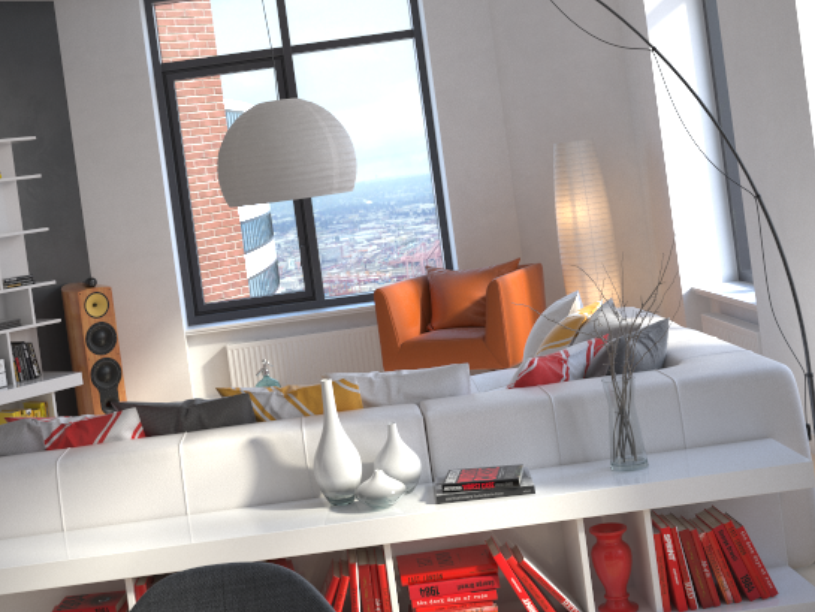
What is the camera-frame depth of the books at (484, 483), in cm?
417.3
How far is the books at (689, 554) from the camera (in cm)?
414.3
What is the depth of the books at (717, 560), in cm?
414.1
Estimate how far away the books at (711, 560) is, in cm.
413.7
